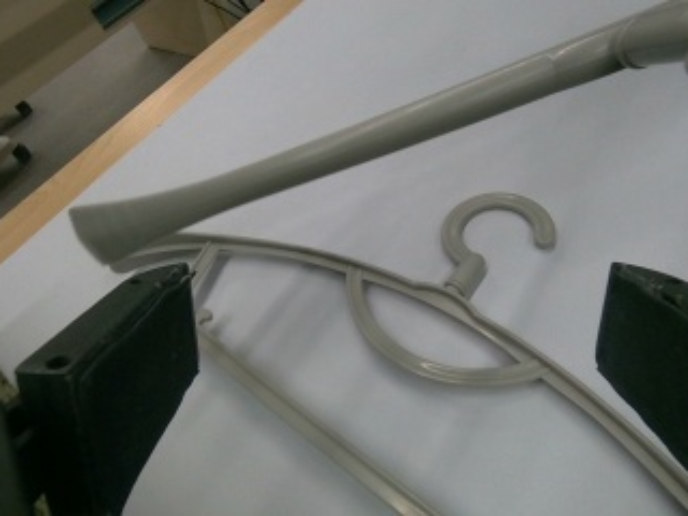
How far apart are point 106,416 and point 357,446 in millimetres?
178

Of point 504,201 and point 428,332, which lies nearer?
point 428,332

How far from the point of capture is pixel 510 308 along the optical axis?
0.249 metres

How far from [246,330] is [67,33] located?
4.519ft

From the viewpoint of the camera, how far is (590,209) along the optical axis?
274 mm

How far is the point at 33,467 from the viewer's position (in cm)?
6.1

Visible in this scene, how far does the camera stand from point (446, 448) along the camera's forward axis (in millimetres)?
215

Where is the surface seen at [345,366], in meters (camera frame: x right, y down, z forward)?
(0.001, 0.058, 0.251)

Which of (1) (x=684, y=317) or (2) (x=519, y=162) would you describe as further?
(2) (x=519, y=162)

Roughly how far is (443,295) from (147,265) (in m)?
0.209

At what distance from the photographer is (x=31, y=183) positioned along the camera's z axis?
1.546 meters

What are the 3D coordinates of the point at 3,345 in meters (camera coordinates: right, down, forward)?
(-0.235, 0.060, 0.322)

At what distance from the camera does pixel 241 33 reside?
54.4cm

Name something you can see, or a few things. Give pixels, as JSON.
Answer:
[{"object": "held hanger", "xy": [355, 145]}]

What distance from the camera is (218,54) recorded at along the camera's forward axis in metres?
0.528

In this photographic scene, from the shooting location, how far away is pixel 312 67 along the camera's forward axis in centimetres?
44.0

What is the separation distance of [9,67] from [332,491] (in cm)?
142.3

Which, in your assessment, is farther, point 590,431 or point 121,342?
point 590,431
